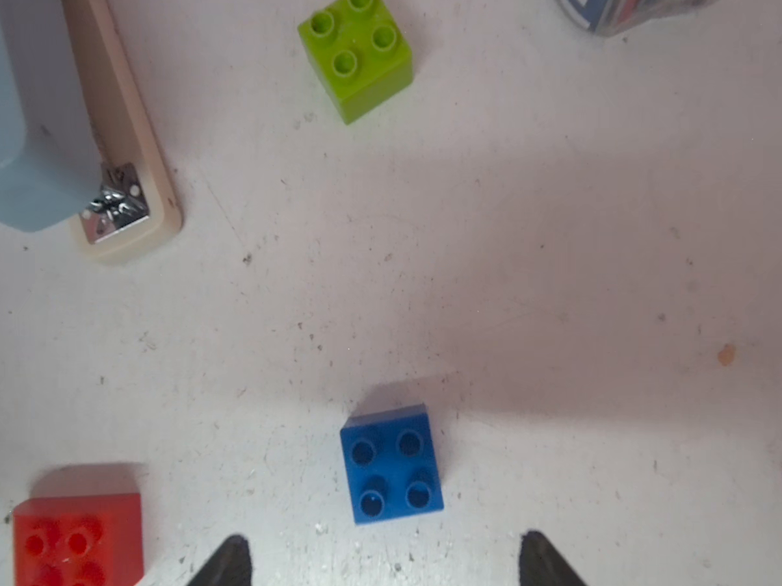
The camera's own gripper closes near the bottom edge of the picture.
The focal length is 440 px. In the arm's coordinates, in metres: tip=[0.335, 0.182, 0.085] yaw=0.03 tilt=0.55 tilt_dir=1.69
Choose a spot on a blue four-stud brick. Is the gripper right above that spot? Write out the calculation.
Blue four-stud brick: at (392, 464)
Going straight down, the gripper lands at: (401, 479)
Offset right in the picture ≈ -0.003 m
Offset up in the picture ≈ 0.005 m
Picture right, in the arm's axes = (cos(yaw), sin(yaw)) = (cos(0.03), sin(0.03)) = (1.000, 0.030)
Picture up, in the arm's axes = (-sin(yaw), cos(yaw)) = (-0.030, 1.000)
Move = offset right * picture right + offset up * picture up = -0.003 * (1.000, 0.030) + 0.005 * (-0.030, 1.000) = (-0.003, 0.005) m
New position = tip + move = (0.335, 0.182) + (-0.003, 0.005) = (0.332, 0.187) m
Distance to move = sqrt((-0.003)^2 + 0.005^2) = 0.006 m
Lined up (within 0.02 m)? 0.006 < 0.02, so yes
